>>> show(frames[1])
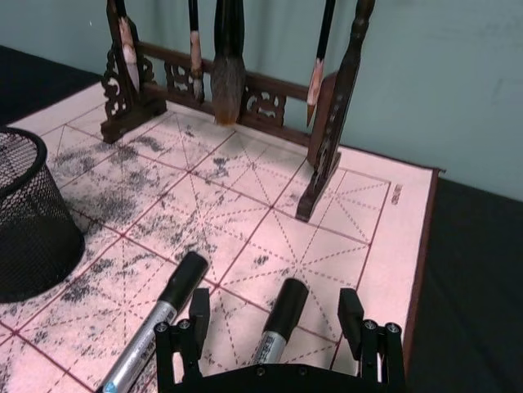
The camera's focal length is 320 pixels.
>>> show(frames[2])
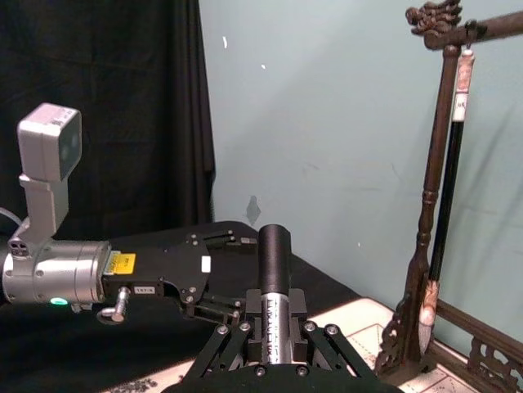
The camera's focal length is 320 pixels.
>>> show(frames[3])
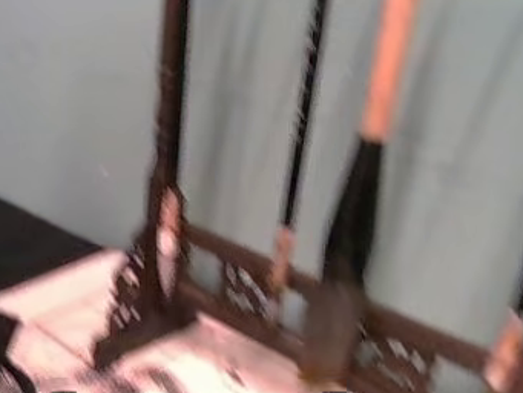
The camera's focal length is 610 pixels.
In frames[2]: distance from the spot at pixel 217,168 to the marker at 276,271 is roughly 79 centimeters
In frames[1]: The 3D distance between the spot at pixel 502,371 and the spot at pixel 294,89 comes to 26 centimeters.
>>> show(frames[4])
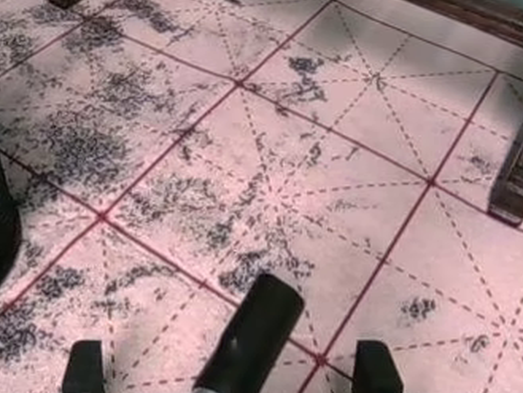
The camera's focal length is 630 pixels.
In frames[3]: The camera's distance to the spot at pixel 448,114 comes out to 40 centimeters.
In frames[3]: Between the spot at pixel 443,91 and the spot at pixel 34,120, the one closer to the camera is the spot at pixel 443,91.
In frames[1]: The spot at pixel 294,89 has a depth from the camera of 28 centimeters.
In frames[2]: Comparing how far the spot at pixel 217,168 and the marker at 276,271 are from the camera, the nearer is the marker at 276,271.
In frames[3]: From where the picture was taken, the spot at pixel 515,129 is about 38 centimeters away.
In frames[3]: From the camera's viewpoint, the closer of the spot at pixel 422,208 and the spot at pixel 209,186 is the spot at pixel 422,208.
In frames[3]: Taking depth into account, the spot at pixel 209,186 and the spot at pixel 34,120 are 27 centimeters apart.
